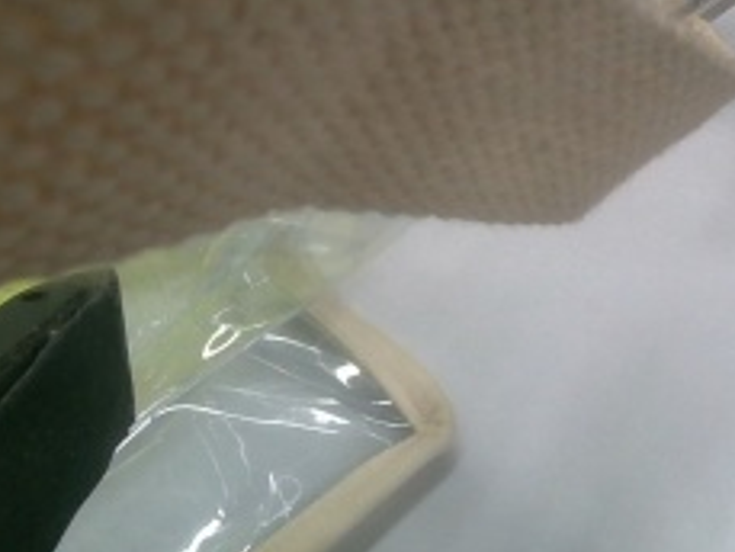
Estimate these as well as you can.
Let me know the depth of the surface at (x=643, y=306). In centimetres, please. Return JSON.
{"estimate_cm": 21.4}
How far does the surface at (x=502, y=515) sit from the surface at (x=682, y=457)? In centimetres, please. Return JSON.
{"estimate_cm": 5.3}
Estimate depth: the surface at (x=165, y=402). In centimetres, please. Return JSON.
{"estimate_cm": 16.0}
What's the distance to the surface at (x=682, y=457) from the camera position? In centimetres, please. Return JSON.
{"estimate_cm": 17.5}
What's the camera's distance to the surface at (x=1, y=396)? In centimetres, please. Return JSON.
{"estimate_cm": 6.5}
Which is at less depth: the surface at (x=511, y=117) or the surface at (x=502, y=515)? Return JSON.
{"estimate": "surface at (x=511, y=117)"}
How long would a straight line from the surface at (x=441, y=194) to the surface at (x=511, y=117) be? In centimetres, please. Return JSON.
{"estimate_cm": 1.0}
